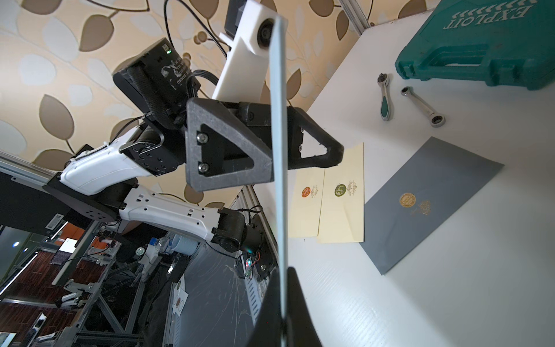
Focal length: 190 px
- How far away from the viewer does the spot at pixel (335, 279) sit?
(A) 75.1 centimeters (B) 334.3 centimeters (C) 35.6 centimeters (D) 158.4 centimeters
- (C)
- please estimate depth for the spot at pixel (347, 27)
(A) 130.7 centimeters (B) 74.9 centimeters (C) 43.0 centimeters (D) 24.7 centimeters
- (B)
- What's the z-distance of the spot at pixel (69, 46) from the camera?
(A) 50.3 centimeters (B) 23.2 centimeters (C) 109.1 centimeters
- (A)
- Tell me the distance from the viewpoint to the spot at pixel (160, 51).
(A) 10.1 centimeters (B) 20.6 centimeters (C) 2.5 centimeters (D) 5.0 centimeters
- (B)
